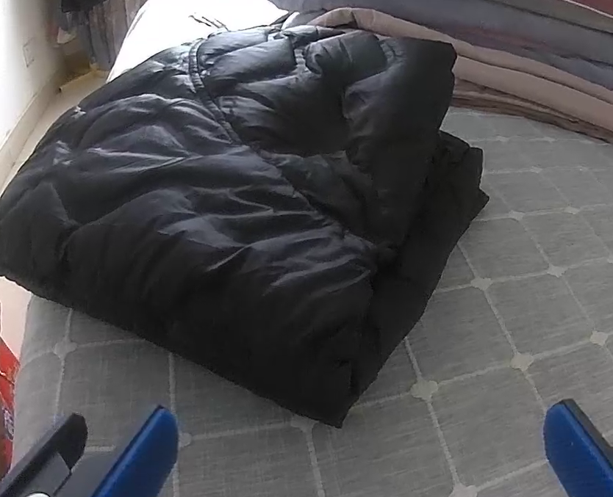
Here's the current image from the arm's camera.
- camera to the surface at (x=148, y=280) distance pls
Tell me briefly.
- Approximately 19.3 cm.
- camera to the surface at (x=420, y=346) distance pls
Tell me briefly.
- Approximately 27.3 cm.
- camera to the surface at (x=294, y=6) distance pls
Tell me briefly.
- Approximately 64.3 cm.
